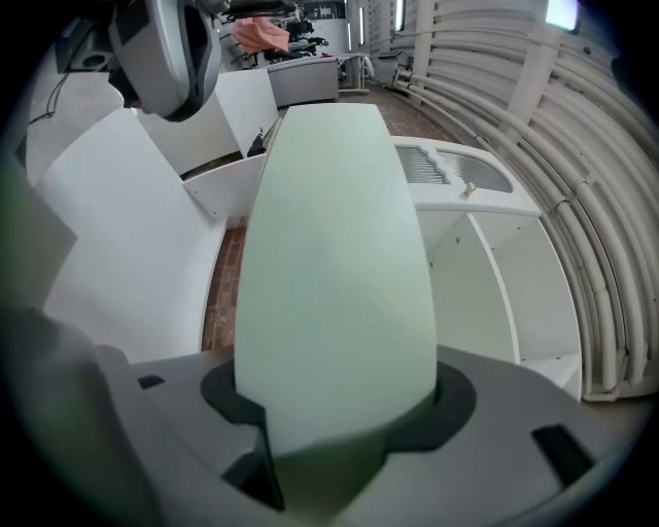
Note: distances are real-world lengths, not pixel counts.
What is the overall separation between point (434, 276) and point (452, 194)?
230 millimetres

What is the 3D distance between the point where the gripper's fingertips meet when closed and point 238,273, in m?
0.610

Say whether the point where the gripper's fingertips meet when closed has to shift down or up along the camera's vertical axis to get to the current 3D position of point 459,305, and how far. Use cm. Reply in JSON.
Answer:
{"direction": "down", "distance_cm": 4.1}

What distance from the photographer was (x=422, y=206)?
0.244m

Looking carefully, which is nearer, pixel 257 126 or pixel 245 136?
pixel 245 136

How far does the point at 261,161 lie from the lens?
1.347 feet

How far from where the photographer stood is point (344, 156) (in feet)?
0.232

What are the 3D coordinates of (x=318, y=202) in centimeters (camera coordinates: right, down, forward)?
(-0.6, -2.5, 6.2)

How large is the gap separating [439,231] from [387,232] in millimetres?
342

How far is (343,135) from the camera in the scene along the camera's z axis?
77 mm

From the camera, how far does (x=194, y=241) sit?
512 mm

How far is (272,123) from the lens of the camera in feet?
3.831

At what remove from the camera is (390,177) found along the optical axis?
0.067 m

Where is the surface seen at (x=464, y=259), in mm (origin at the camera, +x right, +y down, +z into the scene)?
(272, -6, 268)

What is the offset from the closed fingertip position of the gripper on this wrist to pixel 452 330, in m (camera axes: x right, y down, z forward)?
(0.294, 0.112, 0.200)

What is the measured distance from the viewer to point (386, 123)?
1100 millimetres

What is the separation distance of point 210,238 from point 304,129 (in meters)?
0.709

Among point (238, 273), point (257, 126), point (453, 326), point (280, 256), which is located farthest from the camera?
point (257, 126)

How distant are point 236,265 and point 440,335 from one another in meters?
0.767

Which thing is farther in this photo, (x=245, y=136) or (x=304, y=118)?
(x=245, y=136)

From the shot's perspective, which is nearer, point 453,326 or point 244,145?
point 453,326

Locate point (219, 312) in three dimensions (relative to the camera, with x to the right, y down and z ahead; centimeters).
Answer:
(-44.6, 19.4, 51.7)

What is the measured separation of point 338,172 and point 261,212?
0.040 metres

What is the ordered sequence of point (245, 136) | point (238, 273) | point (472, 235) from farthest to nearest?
point (245, 136)
point (238, 273)
point (472, 235)

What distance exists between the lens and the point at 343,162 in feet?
0.227

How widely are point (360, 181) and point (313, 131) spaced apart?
53mm

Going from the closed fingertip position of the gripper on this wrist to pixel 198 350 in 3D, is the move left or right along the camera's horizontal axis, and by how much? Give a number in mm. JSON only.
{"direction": "left", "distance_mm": 460}
